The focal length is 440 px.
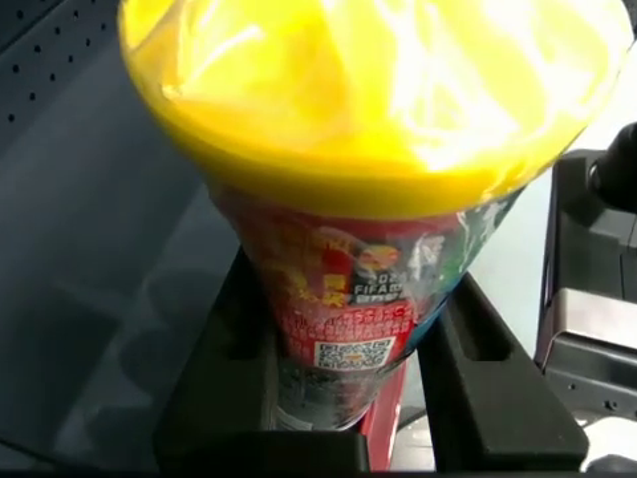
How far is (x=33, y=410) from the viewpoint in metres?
0.22

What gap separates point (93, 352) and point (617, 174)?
498mm

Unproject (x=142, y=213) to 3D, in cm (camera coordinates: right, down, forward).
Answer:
(-11.6, -1.7, 28.6)

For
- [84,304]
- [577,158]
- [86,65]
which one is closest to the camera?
[84,304]

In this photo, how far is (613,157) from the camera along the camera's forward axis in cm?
45.8

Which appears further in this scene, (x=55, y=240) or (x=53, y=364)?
(x=55, y=240)

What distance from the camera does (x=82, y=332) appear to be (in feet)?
0.79

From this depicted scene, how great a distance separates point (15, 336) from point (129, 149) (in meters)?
0.15

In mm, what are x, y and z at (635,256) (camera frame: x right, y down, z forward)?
(323, 18, 453)

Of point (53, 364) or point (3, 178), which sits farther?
point (3, 178)

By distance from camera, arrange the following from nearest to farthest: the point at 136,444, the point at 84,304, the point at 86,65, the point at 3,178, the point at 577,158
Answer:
1. the point at 136,444
2. the point at 84,304
3. the point at 3,178
4. the point at 86,65
5. the point at 577,158

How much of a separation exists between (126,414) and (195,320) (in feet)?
0.19

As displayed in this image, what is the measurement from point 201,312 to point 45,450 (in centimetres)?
9.8

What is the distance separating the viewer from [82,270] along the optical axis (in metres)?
0.26

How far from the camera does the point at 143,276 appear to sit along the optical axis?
0.853 feet

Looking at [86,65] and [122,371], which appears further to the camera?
[86,65]

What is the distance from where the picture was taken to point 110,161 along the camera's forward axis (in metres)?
0.31

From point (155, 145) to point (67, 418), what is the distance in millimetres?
190

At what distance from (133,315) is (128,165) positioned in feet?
0.39

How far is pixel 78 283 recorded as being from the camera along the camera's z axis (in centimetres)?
25.5

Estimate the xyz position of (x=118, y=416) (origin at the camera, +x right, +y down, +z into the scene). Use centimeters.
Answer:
(-10.1, 9.0, 21.7)

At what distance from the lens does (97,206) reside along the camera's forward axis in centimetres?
28.7

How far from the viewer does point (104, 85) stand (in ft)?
1.16
